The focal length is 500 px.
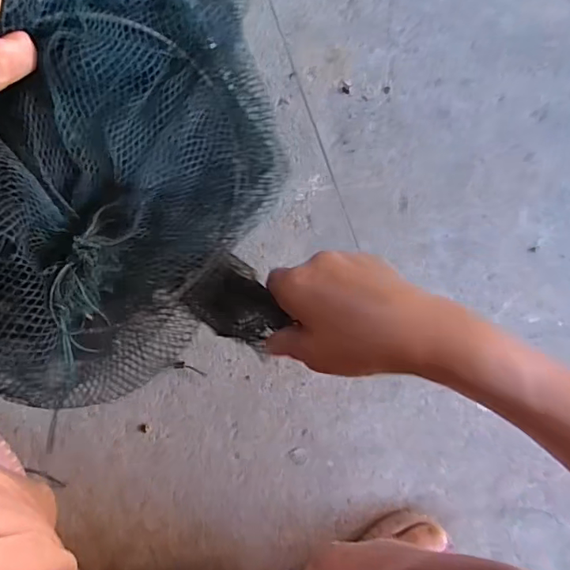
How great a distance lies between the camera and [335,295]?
0.293 meters

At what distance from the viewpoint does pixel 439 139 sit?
561 mm

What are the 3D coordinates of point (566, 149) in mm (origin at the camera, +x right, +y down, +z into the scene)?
(289, -147, 579)

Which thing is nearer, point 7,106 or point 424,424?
point 7,106

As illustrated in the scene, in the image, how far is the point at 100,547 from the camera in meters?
0.521

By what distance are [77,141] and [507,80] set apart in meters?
0.473

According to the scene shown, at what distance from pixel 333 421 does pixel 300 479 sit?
6.8 cm

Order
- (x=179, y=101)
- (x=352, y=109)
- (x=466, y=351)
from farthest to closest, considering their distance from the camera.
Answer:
(x=352, y=109), (x=179, y=101), (x=466, y=351)

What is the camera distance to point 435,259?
1.870 ft

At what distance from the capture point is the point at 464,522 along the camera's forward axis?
1.966ft

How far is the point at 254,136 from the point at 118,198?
0.104m

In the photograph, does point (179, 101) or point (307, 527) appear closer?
point (179, 101)

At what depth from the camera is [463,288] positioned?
1.890ft

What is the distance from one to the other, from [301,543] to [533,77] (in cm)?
54.4

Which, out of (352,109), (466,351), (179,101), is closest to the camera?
(466,351)

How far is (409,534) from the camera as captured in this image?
54.1cm

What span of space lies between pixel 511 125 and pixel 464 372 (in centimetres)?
39.9

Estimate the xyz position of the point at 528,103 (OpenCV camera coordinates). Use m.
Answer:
(0.252, -0.197, 0.571)

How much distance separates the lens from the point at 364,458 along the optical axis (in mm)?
568

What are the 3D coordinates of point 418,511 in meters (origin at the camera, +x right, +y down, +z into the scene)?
(0.133, 0.235, 0.584)

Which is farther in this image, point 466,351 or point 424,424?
point 424,424

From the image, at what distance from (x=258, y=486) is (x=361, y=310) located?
1.090 feet

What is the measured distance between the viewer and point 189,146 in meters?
0.317
